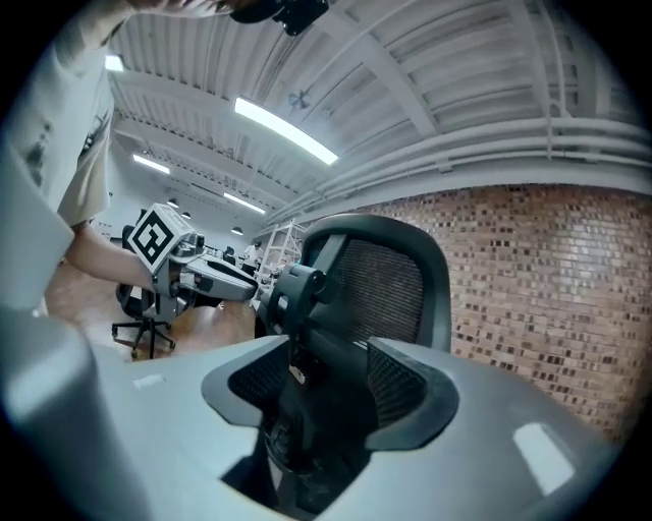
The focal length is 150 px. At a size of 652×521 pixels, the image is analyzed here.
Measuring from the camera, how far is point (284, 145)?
6.651 ft

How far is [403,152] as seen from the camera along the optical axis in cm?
129.1

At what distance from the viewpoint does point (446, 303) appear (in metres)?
0.135

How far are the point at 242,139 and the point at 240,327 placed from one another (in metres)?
3.220

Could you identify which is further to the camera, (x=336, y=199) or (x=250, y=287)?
(x=336, y=199)

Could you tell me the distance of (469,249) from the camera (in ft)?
3.464

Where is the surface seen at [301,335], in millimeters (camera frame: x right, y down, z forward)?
(-32, 85, 163)

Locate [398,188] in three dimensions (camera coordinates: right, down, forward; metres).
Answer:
(0.931, -0.959, 1.845)

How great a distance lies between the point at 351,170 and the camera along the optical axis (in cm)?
185.8

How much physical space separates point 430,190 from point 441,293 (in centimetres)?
189.3

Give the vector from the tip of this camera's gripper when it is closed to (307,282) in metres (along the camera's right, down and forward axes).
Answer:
(-0.016, -0.030, 0.053)

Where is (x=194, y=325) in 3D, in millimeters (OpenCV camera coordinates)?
(-1809, 870, 1578)

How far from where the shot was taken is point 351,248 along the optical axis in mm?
203

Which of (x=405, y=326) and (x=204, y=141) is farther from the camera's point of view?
(x=204, y=141)

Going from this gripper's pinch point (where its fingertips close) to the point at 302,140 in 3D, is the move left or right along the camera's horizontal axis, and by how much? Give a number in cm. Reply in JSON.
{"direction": "left", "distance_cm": 28.1}

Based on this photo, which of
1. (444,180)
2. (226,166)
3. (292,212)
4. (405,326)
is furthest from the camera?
(292,212)

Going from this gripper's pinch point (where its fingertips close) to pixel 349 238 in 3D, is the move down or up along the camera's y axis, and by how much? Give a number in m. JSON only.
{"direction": "up", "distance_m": 0.082}

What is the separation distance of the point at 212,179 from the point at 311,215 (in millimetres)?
3564

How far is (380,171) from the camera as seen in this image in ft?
5.471

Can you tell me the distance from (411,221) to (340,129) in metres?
1.470

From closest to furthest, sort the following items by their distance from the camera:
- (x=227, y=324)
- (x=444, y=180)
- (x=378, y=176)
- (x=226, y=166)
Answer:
1. (x=444, y=180)
2. (x=378, y=176)
3. (x=227, y=324)
4. (x=226, y=166)

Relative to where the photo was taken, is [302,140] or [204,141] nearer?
[302,140]

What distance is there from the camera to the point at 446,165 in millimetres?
1183

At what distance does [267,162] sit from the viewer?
2.700m

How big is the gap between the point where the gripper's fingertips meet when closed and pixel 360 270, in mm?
104

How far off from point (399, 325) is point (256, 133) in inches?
114.38

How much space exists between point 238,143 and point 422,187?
3172 millimetres
